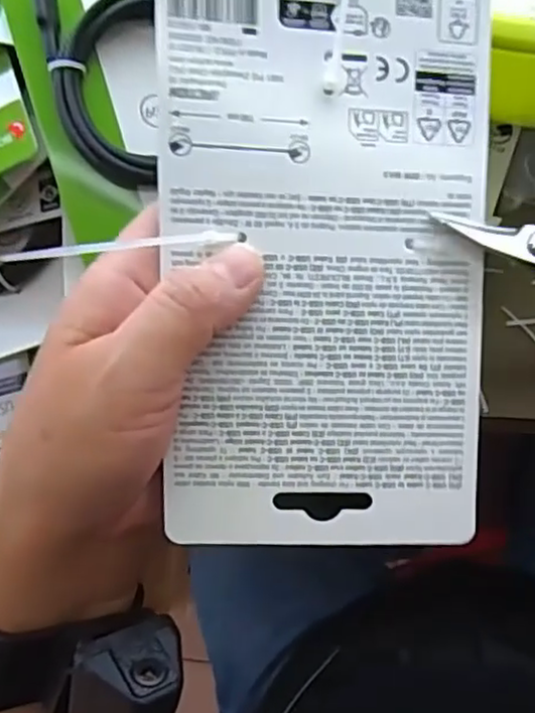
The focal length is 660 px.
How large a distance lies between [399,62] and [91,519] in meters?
0.166

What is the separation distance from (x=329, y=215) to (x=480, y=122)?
2.17 inches

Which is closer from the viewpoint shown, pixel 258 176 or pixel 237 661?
pixel 258 176

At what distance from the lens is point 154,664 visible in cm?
20.9

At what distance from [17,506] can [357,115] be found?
15.4cm

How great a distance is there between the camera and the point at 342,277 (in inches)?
8.24

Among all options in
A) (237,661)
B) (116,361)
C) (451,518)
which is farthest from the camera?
(237,661)

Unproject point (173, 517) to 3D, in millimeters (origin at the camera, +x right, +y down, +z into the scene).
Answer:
(-30, 52, 212)

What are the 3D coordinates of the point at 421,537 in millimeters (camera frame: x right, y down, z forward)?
(50, 59, 208)

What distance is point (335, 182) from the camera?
0.687 feet

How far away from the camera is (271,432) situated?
210 mm

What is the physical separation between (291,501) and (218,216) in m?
0.091

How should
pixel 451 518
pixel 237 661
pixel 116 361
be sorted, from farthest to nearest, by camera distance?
pixel 237 661
pixel 451 518
pixel 116 361

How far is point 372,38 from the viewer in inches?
8.25

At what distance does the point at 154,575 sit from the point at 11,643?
22.60 inches

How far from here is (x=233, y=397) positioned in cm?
21.1

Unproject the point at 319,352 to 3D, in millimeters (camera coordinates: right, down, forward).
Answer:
(17, -1, 209)

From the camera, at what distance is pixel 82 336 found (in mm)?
193

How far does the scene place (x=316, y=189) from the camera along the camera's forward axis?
0.210 m

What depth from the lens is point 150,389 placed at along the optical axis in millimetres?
187

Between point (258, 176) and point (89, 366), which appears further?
point (258, 176)
